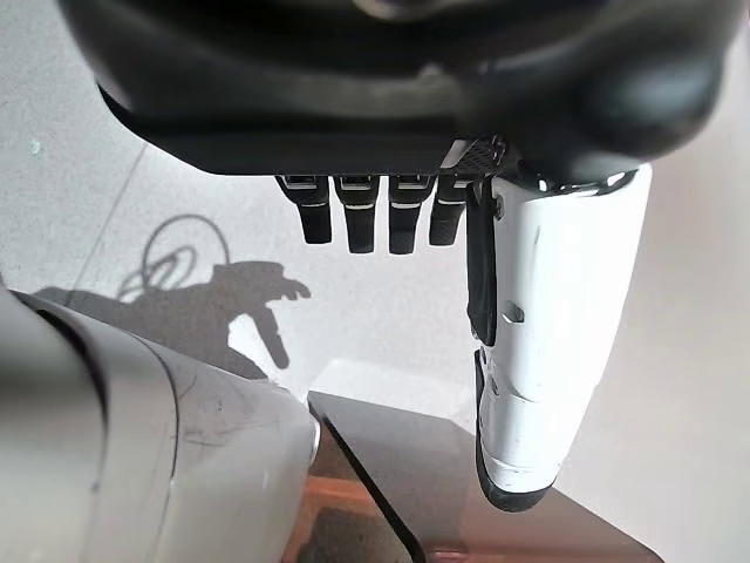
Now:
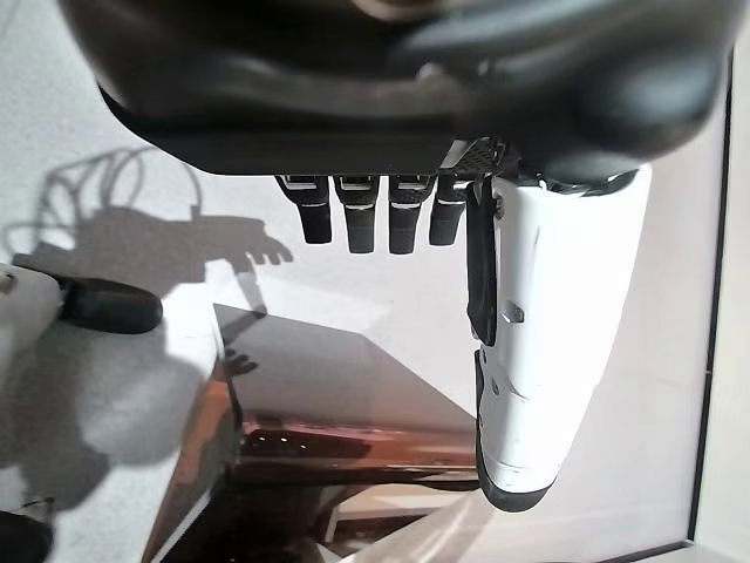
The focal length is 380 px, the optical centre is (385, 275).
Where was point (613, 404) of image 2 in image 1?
[719, 495]
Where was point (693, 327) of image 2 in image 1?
out of view
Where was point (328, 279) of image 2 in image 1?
[415, 362]
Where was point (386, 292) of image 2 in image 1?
[470, 373]
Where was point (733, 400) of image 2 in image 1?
out of view
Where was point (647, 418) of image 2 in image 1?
out of view
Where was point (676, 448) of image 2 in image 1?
out of view
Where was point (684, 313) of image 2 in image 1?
out of view
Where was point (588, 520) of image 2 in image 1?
out of view
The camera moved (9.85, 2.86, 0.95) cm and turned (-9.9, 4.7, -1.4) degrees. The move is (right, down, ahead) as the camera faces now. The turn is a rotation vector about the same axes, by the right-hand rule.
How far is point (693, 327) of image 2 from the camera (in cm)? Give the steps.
In image 1: out of view, so can't triangulate
Estimated depth ≈ 132.1 cm
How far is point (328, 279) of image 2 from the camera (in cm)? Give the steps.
In image 1: (415, 362)
Lens distortion: small
Corrected for the turn = (415, 362) rotated by (9.9, -4.7, 1.4) degrees = (382, 295)
Shift in x = 382 - 328 = 54 px
Pixels from centre = 382 - 385 = -3 px
Depth = (focal length × move right - pixels from centre × move ahead) / shift = (380 × 9.85 - (-3) × 0.95) / 54 = (3743 - (-2.85)) / 54 = 3745.85 / 54 = 69.4 cm
